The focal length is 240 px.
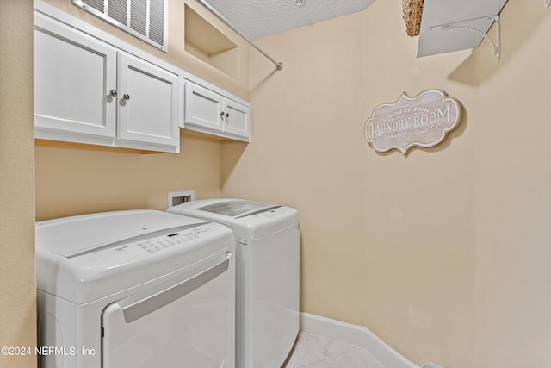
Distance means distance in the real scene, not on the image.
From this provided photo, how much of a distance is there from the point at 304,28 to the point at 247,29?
1.65 ft

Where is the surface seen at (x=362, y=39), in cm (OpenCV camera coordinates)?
(67, -112, 189)

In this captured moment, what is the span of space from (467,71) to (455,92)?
114 millimetres

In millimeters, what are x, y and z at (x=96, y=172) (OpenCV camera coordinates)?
(-1054, -66, 1441)

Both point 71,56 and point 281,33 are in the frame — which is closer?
point 71,56

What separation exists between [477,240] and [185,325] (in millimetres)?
1488

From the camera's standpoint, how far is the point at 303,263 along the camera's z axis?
7.00ft

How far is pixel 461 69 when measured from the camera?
4.55 feet

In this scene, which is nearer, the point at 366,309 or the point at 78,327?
the point at 78,327

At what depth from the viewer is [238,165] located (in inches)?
95.0

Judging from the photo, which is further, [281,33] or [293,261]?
[281,33]

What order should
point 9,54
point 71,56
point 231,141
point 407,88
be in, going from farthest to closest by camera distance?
point 231,141
point 407,88
point 71,56
point 9,54

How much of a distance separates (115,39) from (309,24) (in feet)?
5.02

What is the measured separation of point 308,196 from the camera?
210cm

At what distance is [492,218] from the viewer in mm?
1144

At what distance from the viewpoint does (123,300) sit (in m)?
0.75

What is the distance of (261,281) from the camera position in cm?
145

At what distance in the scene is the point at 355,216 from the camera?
6.31 feet

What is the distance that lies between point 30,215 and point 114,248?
10.8 inches

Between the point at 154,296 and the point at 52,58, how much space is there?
1033 mm

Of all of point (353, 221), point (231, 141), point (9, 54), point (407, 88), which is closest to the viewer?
point (9, 54)

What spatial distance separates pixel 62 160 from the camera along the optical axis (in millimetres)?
1297

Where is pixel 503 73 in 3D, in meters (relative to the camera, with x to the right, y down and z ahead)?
(1.00, -0.48, 1.07)
